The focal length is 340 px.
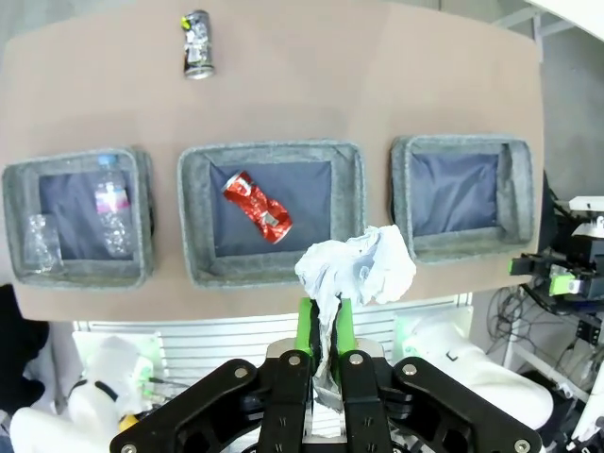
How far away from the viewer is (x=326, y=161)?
0.583 m

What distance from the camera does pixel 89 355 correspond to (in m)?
0.710

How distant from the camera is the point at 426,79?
1.925 feet

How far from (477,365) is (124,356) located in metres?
0.796

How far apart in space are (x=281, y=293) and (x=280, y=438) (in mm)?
554

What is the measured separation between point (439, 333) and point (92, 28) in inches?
39.95

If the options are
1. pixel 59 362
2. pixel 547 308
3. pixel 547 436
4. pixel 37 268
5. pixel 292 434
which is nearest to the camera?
pixel 292 434

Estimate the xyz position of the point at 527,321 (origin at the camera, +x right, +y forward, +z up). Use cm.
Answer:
(145.3, 187.1, -59.0)

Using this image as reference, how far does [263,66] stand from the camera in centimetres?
53.9

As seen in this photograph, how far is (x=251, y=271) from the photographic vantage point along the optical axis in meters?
0.597

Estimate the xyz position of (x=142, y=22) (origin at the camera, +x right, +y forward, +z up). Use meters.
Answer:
(-0.296, 0.482, 0.377)

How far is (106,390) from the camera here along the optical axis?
55.9 cm

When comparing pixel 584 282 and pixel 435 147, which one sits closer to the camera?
pixel 584 282

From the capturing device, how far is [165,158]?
21.38 inches

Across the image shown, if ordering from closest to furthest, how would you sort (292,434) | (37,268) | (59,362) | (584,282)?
(292,434), (584,282), (37,268), (59,362)

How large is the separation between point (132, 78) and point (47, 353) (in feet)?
5.263

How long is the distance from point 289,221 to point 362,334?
0.437 meters

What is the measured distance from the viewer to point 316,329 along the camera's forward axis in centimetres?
13.2

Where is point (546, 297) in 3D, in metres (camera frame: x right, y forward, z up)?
(0.908, 1.050, -0.249)

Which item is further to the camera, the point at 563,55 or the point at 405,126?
the point at 563,55

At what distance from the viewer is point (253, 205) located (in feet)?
1.769

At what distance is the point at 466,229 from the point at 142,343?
0.786 meters

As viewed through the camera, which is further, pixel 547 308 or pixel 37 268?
pixel 547 308
